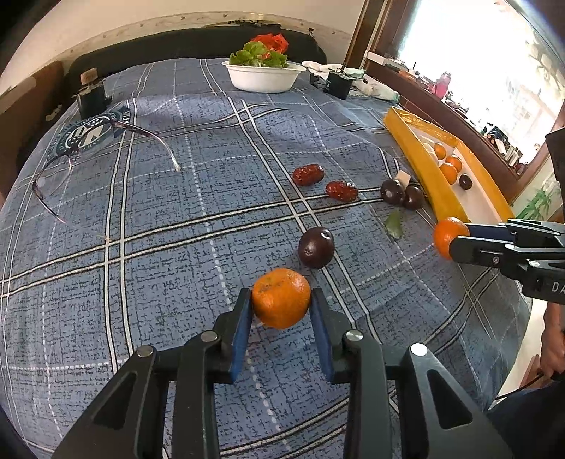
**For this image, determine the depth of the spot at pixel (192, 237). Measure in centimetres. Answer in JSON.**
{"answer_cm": 14.9}

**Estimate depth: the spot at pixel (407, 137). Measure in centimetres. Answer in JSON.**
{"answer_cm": 27.9}

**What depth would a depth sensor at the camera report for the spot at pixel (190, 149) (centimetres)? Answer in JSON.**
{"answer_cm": 20.1}

